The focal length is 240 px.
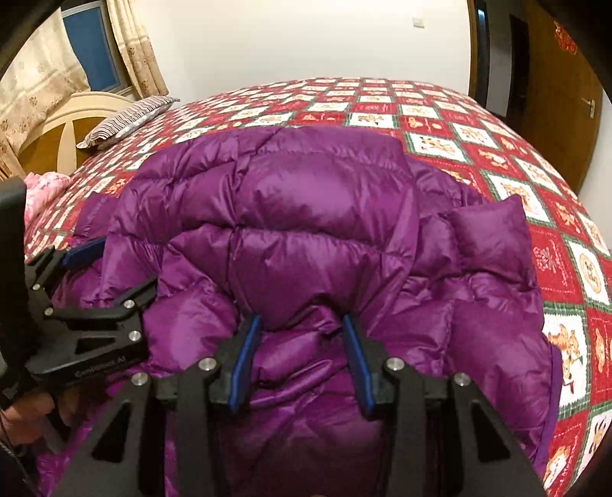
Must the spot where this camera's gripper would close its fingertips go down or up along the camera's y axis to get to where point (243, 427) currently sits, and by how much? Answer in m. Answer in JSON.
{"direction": "down", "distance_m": 0.031}

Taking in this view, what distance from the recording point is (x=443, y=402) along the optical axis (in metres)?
0.06

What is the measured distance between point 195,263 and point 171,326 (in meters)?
0.04

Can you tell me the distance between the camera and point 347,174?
4.56 inches

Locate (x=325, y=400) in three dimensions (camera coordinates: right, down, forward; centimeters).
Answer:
(1.1, 5.8, 8.4)

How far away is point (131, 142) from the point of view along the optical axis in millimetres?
634

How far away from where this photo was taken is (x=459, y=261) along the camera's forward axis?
11.2 cm

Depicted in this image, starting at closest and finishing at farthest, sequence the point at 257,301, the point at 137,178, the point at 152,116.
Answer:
the point at 257,301
the point at 137,178
the point at 152,116

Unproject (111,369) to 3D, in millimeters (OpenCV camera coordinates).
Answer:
(-102, 59, 86)

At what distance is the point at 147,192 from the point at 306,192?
115 millimetres

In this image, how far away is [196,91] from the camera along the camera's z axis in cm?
150.1

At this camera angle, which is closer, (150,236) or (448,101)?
(150,236)

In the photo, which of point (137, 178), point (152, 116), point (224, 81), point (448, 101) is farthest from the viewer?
point (224, 81)

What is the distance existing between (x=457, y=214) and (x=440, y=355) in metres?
0.09

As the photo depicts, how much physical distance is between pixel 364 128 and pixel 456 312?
0.31 m

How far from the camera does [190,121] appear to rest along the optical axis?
1.801 feet

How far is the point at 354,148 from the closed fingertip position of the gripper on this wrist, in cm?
11.3

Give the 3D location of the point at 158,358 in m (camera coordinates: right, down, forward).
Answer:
(-0.070, 0.049, 0.095)

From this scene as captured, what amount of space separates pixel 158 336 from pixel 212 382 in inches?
2.04

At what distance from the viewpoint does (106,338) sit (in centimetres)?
8.4

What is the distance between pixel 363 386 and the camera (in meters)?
0.07

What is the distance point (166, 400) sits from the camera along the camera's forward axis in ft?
0.20

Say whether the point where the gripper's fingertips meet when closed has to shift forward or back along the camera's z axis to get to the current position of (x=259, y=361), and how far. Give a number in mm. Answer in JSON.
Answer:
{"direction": "back", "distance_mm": 35}

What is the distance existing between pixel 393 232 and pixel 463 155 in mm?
243

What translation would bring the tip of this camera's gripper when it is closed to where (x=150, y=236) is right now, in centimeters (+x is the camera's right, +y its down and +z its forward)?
(-10.2, -5.3, 0.7)

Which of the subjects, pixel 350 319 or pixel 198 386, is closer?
pixel 198 386

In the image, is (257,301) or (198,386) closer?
(198,386)
